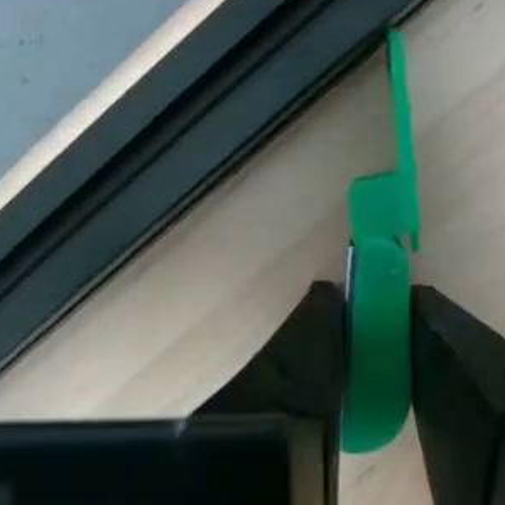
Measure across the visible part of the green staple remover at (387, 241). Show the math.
True span ≈ 1.1 cm
Edges: (352, 240), (418, 242)
Span in pixels = sqrt((418 - 352)^2 + (242 - 240)^2) = 66 px
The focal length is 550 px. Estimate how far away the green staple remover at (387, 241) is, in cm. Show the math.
Distance from the camera = focal length * true span / span in pixels = 550 * 1.1 / 66 = 9.2 cm
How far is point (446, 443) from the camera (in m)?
0.077
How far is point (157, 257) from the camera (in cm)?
9.6
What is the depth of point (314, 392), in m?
0.065
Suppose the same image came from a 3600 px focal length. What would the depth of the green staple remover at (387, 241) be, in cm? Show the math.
Distance from the camera = focal length * true span / span in pixels = 3600 * 1.1 / 66 = 60.0 cm
